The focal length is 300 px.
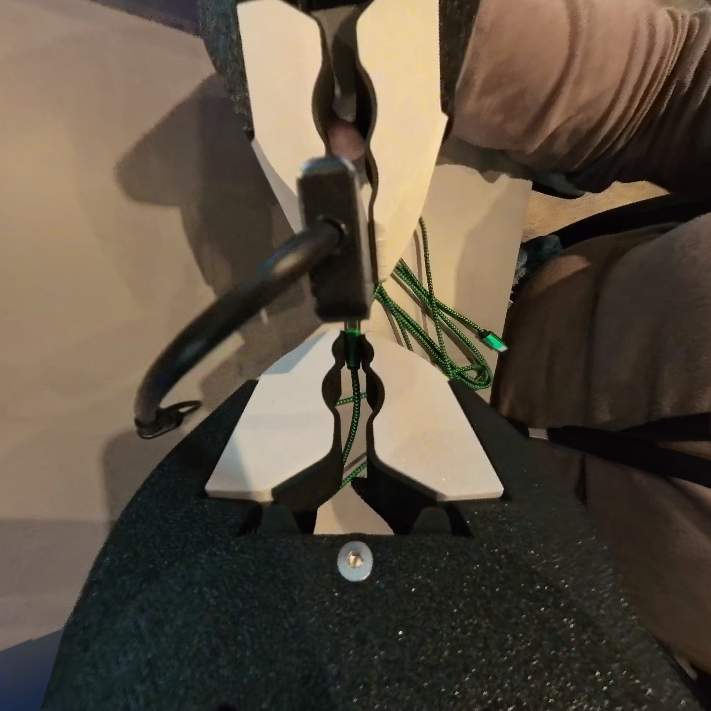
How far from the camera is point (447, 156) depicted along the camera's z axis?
249mm

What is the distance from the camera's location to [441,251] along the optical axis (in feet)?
0.823

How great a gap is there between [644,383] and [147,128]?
0.356m

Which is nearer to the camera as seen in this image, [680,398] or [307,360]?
[307,360]

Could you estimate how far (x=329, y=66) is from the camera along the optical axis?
3.95 inches

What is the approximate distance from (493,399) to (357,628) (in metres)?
0.275

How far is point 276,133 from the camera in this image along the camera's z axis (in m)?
0.099

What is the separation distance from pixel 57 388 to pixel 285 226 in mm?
176

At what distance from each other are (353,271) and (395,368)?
54 mm

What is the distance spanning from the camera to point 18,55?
0.563 ft

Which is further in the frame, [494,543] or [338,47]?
[338,47]

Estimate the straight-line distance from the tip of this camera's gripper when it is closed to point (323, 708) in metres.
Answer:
0.119

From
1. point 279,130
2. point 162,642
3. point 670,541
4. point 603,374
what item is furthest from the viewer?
point 603,374

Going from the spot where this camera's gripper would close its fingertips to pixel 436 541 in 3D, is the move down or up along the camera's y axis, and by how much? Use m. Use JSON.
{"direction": "down", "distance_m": 0.042}

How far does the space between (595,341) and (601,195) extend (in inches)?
48.02

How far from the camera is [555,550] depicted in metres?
0.054

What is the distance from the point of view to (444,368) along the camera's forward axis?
0.820 feet

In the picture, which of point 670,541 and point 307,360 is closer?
point 307,360

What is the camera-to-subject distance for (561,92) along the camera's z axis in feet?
0.663

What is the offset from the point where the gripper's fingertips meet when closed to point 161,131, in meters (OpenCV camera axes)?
(-0.124, -0.135, 0.050)

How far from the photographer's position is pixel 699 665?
0.559 feet

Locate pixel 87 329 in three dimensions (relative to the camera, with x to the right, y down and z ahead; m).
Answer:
(-0.167, -0.016, 0.185)

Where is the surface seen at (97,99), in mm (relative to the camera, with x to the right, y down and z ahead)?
(-158, -157, 182)

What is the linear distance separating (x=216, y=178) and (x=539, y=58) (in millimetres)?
224

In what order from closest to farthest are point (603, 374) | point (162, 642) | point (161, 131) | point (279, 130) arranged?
1. point (162, 642)
2. point (279, 130)
3. point (161, 131)
4. point (603, 374)

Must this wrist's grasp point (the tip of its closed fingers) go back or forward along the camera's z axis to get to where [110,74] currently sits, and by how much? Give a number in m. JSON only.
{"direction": "forward", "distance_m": 0.041}

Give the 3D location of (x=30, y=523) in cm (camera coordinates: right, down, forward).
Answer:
(-19.7, 10.2, 18.1)
